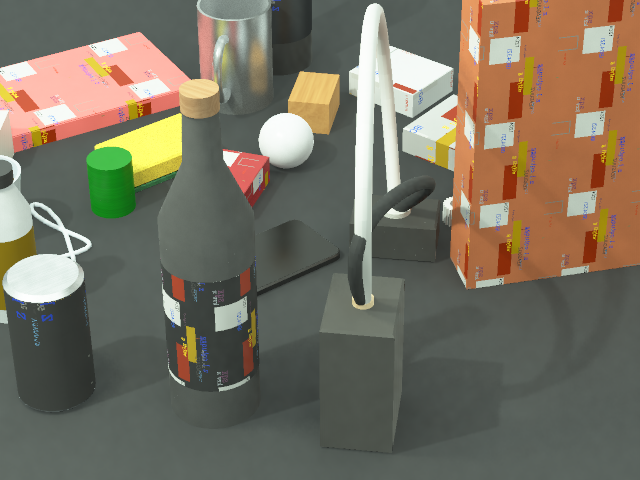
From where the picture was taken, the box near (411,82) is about 1.8 m away.
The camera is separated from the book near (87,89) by 1.8 m.
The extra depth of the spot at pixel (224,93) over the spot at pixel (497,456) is 0.4 m.
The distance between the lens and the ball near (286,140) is 1.7 m.
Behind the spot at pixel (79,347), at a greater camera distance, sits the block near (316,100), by 0.4 m.
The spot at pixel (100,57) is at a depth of 1.9 m.
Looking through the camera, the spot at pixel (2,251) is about 1.4 m away.
